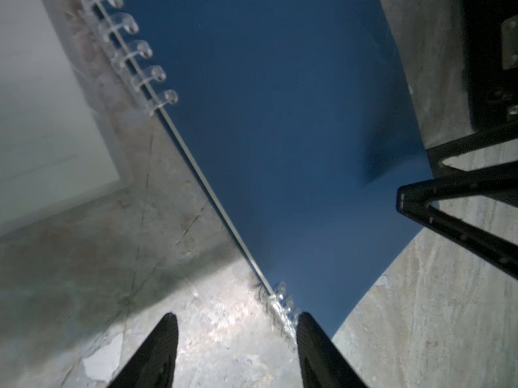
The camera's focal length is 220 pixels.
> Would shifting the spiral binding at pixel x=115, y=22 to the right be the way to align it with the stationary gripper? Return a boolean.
true
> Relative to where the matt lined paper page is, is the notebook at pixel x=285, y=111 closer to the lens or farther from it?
farther
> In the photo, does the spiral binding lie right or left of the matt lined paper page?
right
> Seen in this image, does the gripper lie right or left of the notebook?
left
